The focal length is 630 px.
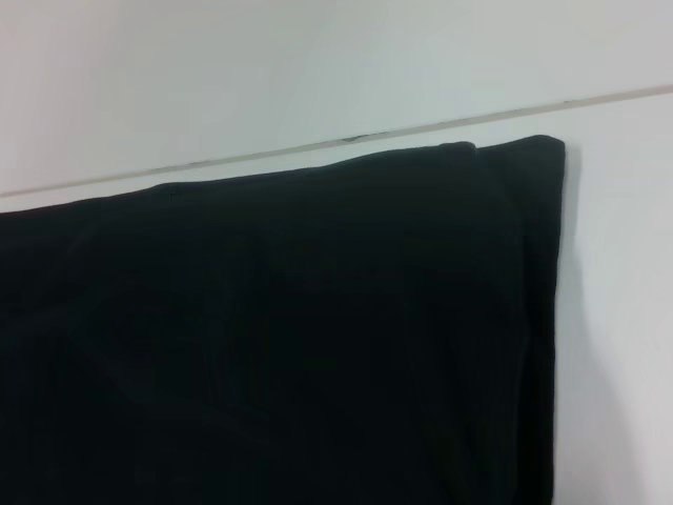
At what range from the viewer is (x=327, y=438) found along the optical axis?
255 mm

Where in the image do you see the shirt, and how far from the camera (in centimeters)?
(274, 336), 29.5 centimeters

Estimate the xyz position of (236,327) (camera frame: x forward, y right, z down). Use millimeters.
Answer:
(308, -51, 35)

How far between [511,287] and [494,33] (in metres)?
0.181

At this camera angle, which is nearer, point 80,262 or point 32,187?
point 80,262

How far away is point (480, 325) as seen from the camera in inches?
10.25

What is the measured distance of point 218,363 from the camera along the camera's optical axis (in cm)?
29.9

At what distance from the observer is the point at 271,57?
457mm

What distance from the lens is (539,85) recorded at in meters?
0.334

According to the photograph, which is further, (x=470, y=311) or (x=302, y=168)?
(x=302, y=168)

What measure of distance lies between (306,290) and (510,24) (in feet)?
0.665

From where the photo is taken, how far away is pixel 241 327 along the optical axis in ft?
1.006

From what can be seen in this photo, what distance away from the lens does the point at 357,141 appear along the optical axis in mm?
365

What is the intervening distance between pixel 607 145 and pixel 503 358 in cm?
11.6

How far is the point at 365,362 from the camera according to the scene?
10.56 inches

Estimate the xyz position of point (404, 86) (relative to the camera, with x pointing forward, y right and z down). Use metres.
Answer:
(0.377, 0.036, -0.099)

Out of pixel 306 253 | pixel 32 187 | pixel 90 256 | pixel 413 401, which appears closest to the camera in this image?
pixel 413 401

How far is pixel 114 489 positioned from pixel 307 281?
12.5 centimetres
